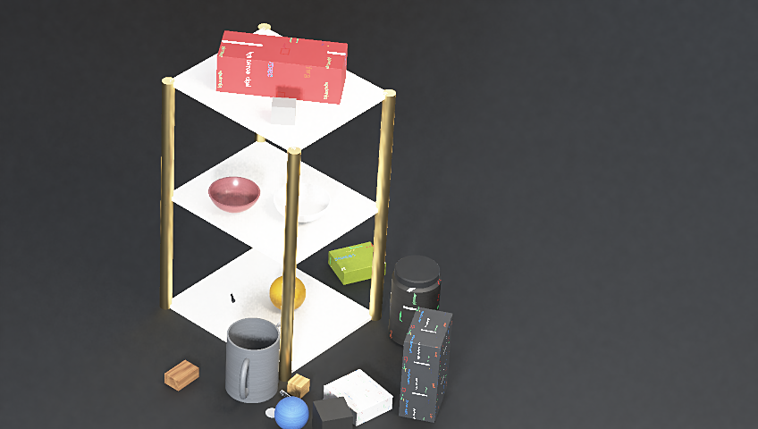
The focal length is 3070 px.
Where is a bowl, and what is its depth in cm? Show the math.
Position in the image: (234, 194)
Opposite edges: (208, 194), (259, 194)
Apparent size = 259 − 208 = 51 px
Physical size ≈ 8.5 cm
Depth = focal length × physical size ÷ apparent size = 3070 × 8.5 ÷ 51 = 511.7 cm
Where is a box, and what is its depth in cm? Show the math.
Position in the image: (282, 67)
Opposite edges: (216, 60), (345, 74)
Apparent size = √((345 − 216)² + (74 − 60)²) = 130 px
Physical size ≈ 20.9 cm
Depth = focal length × physical size ÷ apparent size = 3070 × 20.9 ÷ 130 = 493.6 cm
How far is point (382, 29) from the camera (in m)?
6.005
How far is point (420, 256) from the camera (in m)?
5.177
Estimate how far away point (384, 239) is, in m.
5.162
